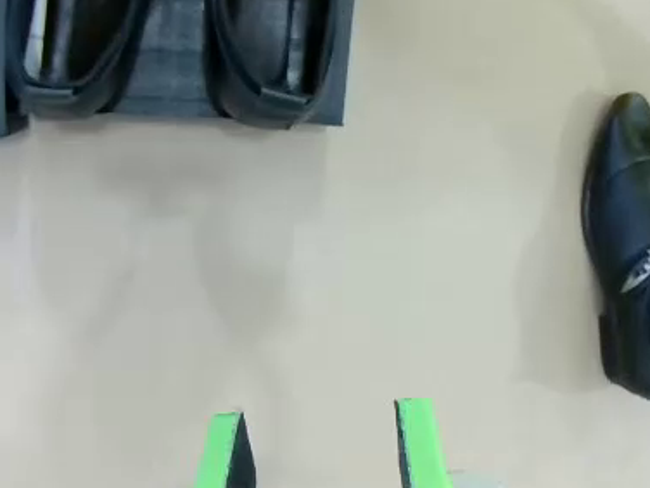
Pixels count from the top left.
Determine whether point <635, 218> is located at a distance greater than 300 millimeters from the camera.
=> yes
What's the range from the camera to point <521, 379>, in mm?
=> 520 millimeters
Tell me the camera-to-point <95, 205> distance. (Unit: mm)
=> 432 millimeters
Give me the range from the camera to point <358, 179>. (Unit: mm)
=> 481 millimeters
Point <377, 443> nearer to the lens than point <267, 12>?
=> no
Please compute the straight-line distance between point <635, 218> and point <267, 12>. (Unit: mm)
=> 343 millimeters
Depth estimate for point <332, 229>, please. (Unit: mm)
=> 476 millimeters
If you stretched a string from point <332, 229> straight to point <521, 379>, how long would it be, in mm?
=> 213 millimeters
